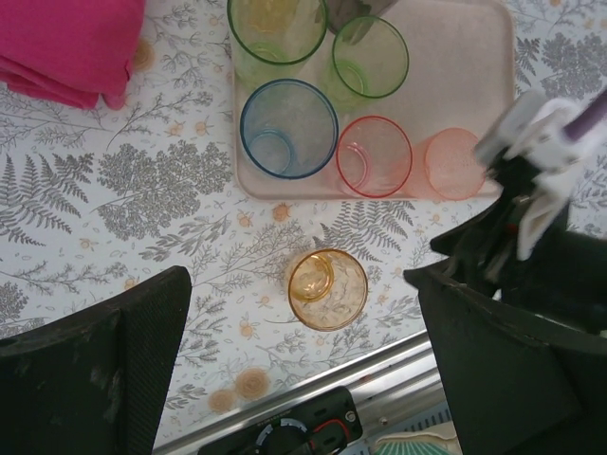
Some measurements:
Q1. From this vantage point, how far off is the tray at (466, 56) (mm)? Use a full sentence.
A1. Measured from the camera, the tray at (466, 56) is 498 millimeters away.

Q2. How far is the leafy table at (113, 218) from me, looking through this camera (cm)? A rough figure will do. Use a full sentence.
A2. In camera coordinates, the leafy table at (113, 218) has a depth of 41 centimeters.

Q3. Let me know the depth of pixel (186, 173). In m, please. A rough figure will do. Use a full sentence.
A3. Pixel (186, 173) sits 0.43 meters from the camera.

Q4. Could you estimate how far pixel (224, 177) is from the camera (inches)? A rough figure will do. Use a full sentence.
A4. Pixel (224, 177) is at a depth of 17 inches.

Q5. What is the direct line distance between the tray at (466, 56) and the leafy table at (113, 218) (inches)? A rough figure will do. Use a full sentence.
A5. The Euclidean distance from the tray at (466, 56) to the leafy table at (113, 218) measures 19 inches.

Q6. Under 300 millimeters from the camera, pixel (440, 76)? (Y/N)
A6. N

